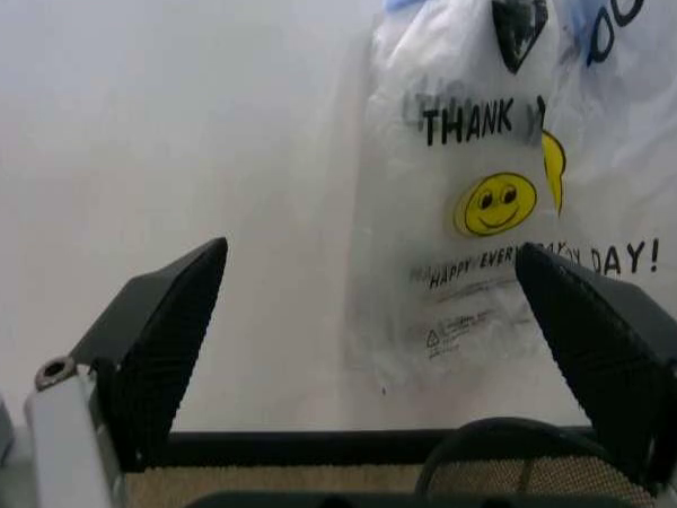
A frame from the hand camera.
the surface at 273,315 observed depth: 52.5 cm
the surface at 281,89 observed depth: 43.8 cm
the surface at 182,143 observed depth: 44.4 cm
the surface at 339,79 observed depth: 44.2 cm
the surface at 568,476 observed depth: 63.6 cm
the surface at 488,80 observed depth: 41.3 cm
